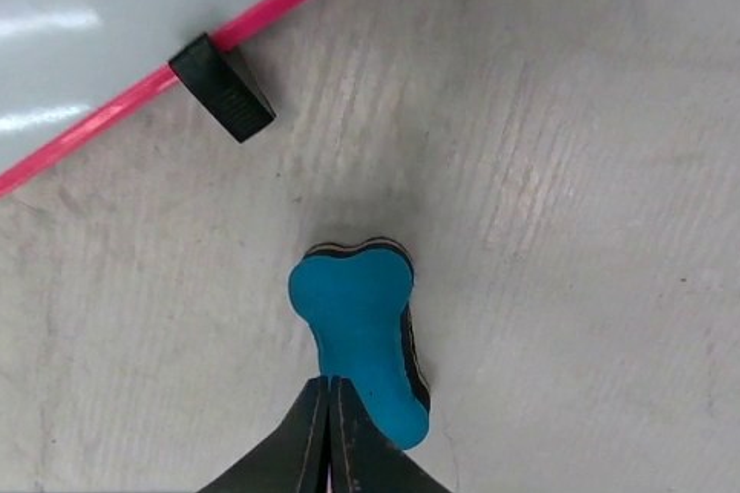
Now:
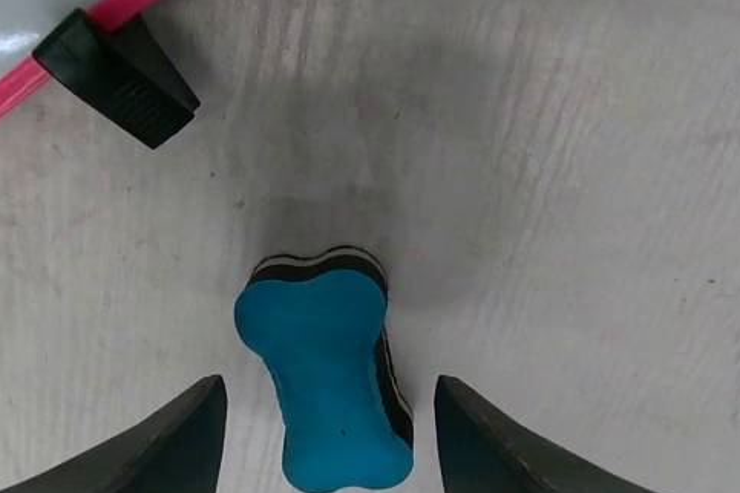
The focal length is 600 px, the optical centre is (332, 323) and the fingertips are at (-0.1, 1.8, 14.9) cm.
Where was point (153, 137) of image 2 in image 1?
[242, 132]
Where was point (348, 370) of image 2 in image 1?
[378, 336]
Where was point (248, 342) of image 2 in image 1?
[298, 308]
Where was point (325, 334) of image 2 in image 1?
[361, 304]
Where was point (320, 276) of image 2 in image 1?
[361, 253]
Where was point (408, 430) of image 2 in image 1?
[426, 399]
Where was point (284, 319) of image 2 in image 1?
[329, 288]
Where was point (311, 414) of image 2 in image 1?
[345, 375]
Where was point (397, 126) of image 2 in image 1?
[427, 141]
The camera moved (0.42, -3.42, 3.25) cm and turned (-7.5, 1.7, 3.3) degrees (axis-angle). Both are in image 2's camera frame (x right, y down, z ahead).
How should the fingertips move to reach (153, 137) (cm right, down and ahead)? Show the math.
Match in image 1: (242, 132)
Lens distortion: small
Without the rotation = (242, 132) rotated by (7.5, -1.7, -3.3) degrees = (205, 46)
Parallax in y = 46 - 137 = -91 px
Pixels from centre = 46 - 323 = -277 px
Depth = (focal length * move down - pixels from centre * move ahead) / parallax = (600 * (-3.42) - (-277) * 3.25) / (-91) = (-2052 - (-900.25)) / (-91) = -1151.75 / (-91) = 12.7 cm
Right of the camera = (x - centre x) * depth / focal length = (153 - 332) * 12.7 / 600 = -3.8 cm
Down from the camera = (y - centre y) * depth / focal length = (137 - 323) * 12.7 / 600 = -3.9 cm
Offset = (right, down, depth) - fingertips = (-3.8, -3.9, 12.7) - (-0.1, 1.8, 14.9) = (-3.7, -5.7, -2.2) cm
Would closing now pinch that exact spot? no
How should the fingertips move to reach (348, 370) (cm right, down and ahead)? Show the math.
Match in image 1: (378, 336)
Lens distortion: small
Without the rotation = (378, 336) rotated by (7.5, -1.7, -3.3) degrees = (359, 255)
Parallax in y = 255 - 370 = -115 px
Pixels from centre = 255 - 323 = -68 px
Depth = (focal length * move down - pixels from centre * move ahead) / parallax = (600 * (-3.42) - (-68) * 3.25) / (-115) = (-2052 - (-221)) / (-115) = -1831 / (-115) = 15.9 cm
Right of the camera = (x - centre x) * depth / focal length = (348 - 332) * 15.9 / 600 = 0.4 cm
Down from the camera = (y - centre y) * depth / focal length = (370 - 323) * 15.9 / 600 = 1.2 cm
Offset = (right, down, depth) - fingertips = (0.4, 1.2, 15.9) - (-0.1, 1.8, 14.9) = (0.5, -0.6, 1.0) cm
Would closing now pinch that exact spot? maybe
